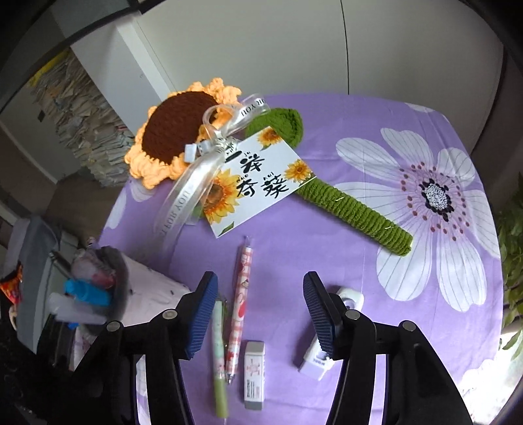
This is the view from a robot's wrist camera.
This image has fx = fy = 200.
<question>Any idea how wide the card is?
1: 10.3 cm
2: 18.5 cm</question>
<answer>1</answer>
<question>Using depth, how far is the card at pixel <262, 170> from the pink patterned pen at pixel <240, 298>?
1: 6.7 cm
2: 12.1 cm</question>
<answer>2</answer>
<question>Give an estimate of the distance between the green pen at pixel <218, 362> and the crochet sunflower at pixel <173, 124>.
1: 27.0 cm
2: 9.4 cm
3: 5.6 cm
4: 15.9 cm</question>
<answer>1</answer>
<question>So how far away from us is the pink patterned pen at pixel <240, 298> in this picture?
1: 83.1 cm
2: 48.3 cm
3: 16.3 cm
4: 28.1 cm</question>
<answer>3</answer>
